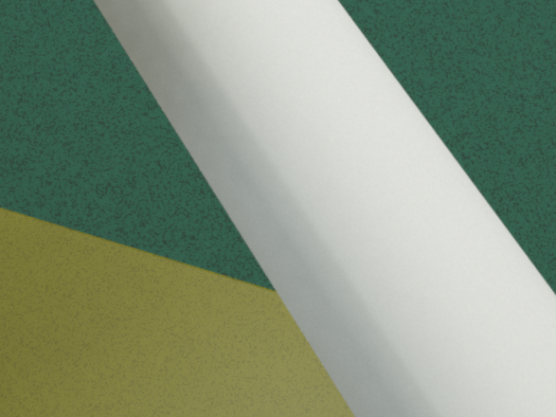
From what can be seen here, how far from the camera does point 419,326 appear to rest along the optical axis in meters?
0.318

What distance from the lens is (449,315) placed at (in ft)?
1.039

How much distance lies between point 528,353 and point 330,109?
3.39 inches

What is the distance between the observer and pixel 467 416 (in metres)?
0.308

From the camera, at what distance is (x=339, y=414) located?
849 mm

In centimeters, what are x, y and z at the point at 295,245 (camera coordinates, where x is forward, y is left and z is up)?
(33.9, -0.5, -1.0)

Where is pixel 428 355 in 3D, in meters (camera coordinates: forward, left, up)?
(0.315, -0.038, -0.037)

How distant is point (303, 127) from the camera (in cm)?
34.2

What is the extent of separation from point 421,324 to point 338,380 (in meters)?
0.033

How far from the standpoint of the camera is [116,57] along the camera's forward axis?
172.1cm

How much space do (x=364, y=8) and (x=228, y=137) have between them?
57.69 inches

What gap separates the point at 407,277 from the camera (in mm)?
322

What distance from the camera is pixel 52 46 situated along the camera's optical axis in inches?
67.68

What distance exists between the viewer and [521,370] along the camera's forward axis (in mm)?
310

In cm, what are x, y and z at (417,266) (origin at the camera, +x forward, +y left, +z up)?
(32.3, -3.6, -1.5)
